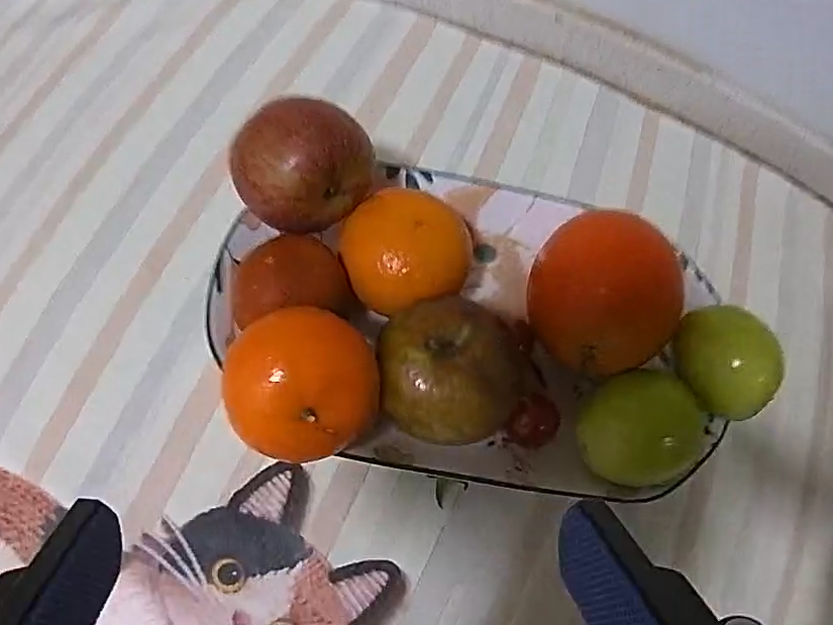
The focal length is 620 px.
1. To bring the brown apple at (301, 160) into the middle of the view after focusing on the green apple at (727, 355), should I tell the operator to pan right or left?
Left.
2. If you subtract the horizontal image position of the brown apple at (301, 160) from that of the green apple at (727, 355), measured from the left edge, is the result positive?
Yes.
3. Reading the photo as a north-up map, which of the green apple at (727, 355) or the brown apple at (301, 160) would you reach first when walking in from its northern edge?
The brown apple.
